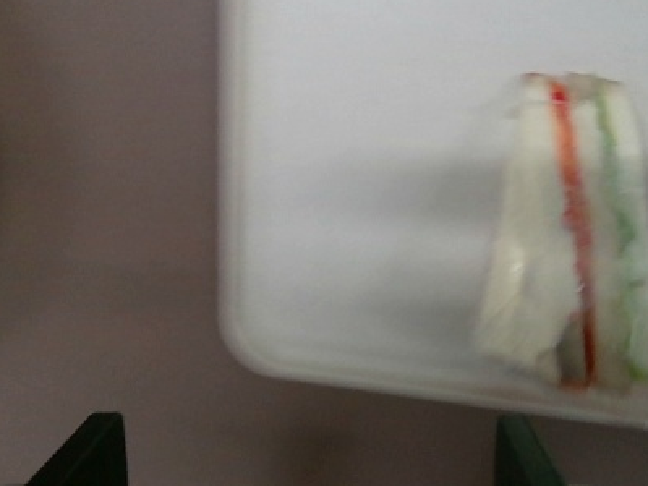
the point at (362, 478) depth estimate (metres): 0.382
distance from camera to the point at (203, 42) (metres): 0.329
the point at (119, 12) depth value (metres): 0.335
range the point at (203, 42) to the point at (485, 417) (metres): 0.255
